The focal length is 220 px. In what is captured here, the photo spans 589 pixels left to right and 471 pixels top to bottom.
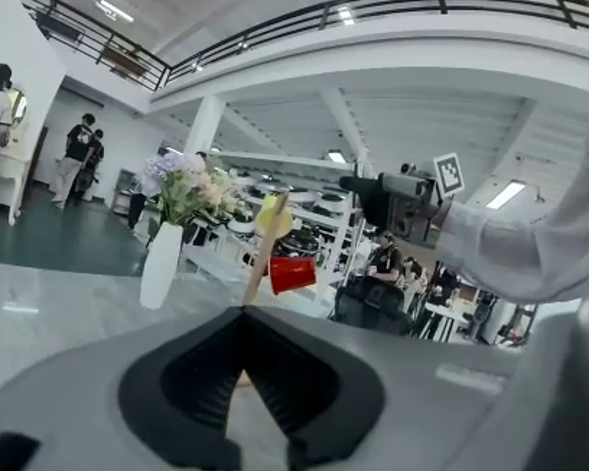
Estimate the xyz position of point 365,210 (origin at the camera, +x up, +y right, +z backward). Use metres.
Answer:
(0.044, 0.131, -0.404)

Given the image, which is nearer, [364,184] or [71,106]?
[364,184]

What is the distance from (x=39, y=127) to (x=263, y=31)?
11.416ft

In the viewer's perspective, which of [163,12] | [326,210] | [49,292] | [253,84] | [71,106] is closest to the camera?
[49,292]

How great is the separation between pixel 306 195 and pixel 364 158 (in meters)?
0.576

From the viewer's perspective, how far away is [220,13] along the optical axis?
10.091 ft

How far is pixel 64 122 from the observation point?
243.2 centimetres

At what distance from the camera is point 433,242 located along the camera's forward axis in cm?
35.2

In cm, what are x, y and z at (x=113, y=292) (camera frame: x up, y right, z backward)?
(-15.8, -42.4, -41.1)

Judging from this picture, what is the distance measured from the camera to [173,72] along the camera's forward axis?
11.723 feet

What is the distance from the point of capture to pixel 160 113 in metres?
3.359

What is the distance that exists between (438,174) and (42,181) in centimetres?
570.2

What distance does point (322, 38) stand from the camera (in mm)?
1558

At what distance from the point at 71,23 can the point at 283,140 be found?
17.081ft

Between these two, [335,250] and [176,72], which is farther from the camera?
[176,72]

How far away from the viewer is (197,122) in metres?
2.407

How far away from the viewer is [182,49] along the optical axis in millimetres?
4329

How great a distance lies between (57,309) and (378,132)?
3537 millimetres

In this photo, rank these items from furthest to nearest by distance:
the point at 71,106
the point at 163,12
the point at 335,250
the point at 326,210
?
the point at 163,12, the point at 71,106, the point at 326,210, the point at 335,250

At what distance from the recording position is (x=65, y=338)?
0.221m

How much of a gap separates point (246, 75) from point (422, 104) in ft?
6.677

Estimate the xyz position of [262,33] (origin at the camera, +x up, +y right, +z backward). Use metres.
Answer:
(2.862, -0.298, -2.329)
